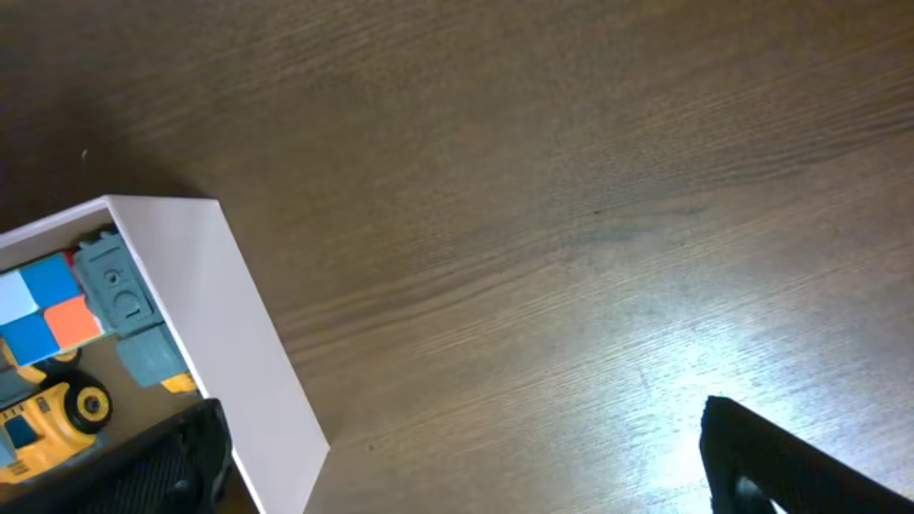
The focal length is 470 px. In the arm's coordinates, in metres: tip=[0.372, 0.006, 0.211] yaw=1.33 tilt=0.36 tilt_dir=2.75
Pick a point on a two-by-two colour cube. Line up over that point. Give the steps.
Two-by-two colour cube: pixel (49, 323)
Going straight down, the gripper lands at: (436, 282)
Gap right in the image ≈ -0.214 m
Gap up in the image ≈ -0.017 m
Image right, in the arm's axes = (cos(yaw), sin(yaw)) = (cos(1.33), sin(1.33)) = (0.238, 0.971)
Image up, in the arm's axes = (-sin(yaw), cos(yaw)) = (-0.971, 0.238)
Move = gap right × image right + gap up × image up = -0.214 × (0.238, 0.971) + (-0.017) × (-0.971, 0.238) = (-0.034, -0.212) m
New position = tip + move = (0.372, 0.006) + (-0.034, -0.212) = (0.338, -0.206) m
Distance to move = √((-0.034)² + (-0.212)²) = 0.215 m
Lined up before the move (within 0.02 m)? 0.215 ≥ 0.02, so no
